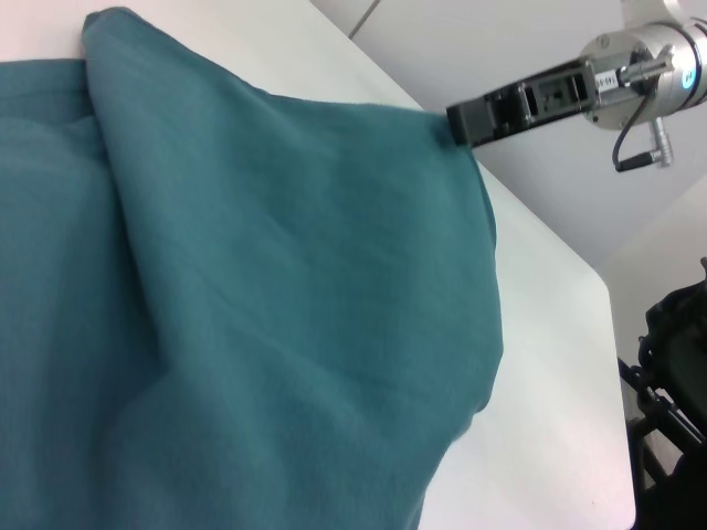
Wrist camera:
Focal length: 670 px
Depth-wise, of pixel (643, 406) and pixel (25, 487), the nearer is pixel (25, 487).
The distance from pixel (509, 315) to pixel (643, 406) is 1828 mm.
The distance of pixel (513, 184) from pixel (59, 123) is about 565 mm.
